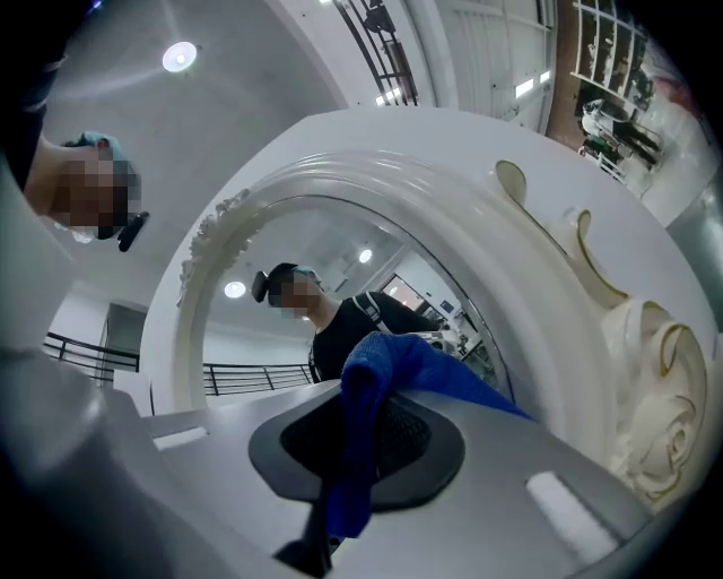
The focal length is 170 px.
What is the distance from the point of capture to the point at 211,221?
0.876 ft

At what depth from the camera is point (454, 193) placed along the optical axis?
0.09 meters

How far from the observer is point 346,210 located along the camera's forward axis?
172 mm

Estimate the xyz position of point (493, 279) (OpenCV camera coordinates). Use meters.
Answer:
(0.071, -0.008, 0.080)

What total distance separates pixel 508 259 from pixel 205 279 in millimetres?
476

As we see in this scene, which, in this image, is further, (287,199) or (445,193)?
(287,199)

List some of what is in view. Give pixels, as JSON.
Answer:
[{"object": "blue cloth", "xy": [379, 395]}, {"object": "mirror", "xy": [339, 294]}]

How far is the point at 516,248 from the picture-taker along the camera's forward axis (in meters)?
0.07

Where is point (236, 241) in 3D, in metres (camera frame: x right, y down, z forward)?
(-0.269, -0.113, 0.308)

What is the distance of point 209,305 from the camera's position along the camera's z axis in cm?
31.5

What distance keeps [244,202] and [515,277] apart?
14.55 inches

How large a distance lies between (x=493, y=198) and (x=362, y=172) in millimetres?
101

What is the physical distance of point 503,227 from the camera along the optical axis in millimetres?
74

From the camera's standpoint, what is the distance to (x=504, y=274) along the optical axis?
0.246 ft

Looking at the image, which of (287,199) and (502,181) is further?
(287,199)

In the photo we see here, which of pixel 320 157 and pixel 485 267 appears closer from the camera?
pixel 485 267

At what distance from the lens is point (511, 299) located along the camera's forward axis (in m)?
0.07
